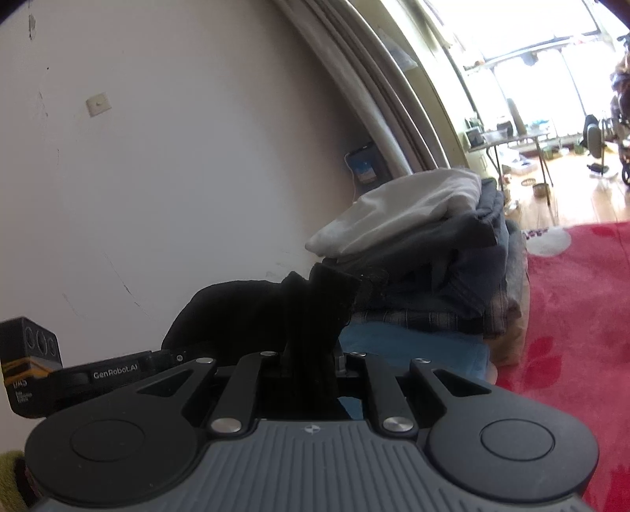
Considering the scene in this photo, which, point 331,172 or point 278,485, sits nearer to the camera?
point 278,485

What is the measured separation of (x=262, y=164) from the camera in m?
1.164

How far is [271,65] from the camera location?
119.1cm

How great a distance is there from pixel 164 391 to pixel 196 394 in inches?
0.47

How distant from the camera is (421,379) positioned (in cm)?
7.7

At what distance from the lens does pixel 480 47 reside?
1.771 m

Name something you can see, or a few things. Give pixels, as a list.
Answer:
- blue sheet (414,347)

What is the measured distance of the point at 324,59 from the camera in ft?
3.633

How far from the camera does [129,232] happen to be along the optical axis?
0.843 metres

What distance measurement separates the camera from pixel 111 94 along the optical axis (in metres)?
0.765

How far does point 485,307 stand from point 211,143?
3.626 ft

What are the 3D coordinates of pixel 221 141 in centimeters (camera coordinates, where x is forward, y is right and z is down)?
(105.3, -36.5, -51.6)

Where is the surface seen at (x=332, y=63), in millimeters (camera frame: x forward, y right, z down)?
(1103, 87, -949)

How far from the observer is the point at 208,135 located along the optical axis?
102.0 centimetres

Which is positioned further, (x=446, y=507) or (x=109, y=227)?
(x=109, y=227)

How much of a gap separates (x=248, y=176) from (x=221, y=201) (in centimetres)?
16.2

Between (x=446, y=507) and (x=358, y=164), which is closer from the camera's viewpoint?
(x=446, y=507)

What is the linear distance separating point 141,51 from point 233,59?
0.439m
